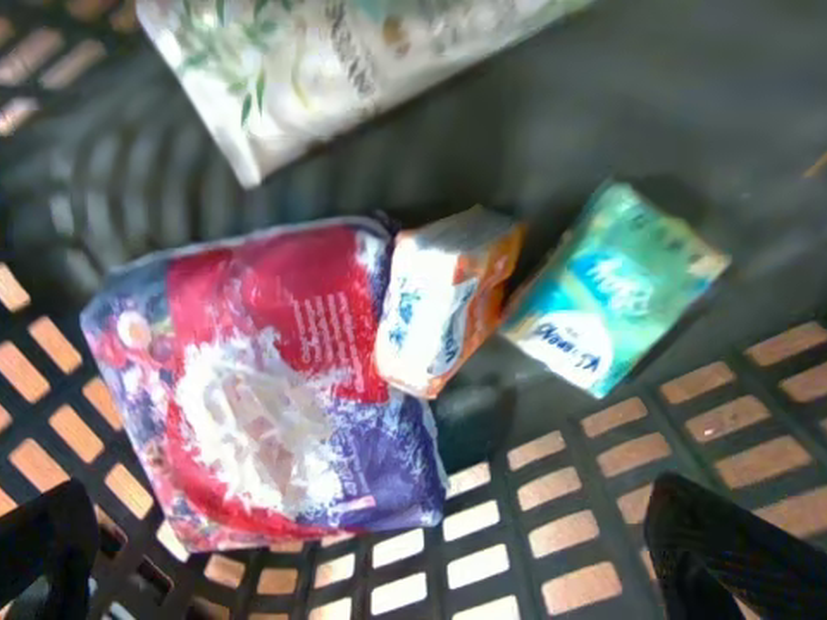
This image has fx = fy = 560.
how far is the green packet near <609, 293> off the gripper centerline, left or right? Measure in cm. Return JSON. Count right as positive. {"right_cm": 8.8}
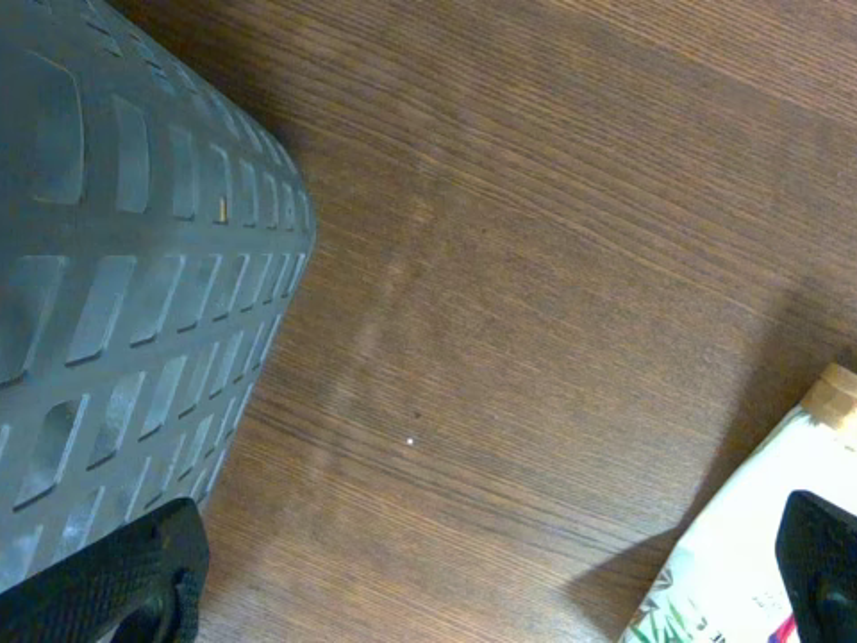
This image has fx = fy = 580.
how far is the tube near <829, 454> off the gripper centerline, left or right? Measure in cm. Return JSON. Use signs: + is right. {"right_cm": 15.6}
